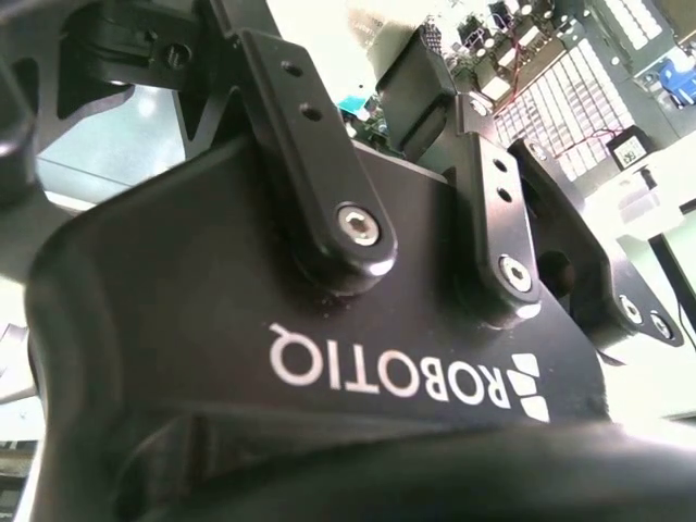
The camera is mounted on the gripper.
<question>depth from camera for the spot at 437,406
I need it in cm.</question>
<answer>The depth is 7.3 centimeters.</answer>
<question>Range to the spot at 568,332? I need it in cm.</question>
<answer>The depth is 10.0 centimeters.</answer>
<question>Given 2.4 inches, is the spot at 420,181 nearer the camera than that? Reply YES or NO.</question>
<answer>NO.</answer>
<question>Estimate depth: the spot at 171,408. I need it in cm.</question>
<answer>Close to 5.5 centimeters.</answer>
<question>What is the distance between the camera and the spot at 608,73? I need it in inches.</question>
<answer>Roughly 9.5 inches from the viewpoint.</answer>
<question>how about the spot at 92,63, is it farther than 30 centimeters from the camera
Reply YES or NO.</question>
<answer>NO.</answer>
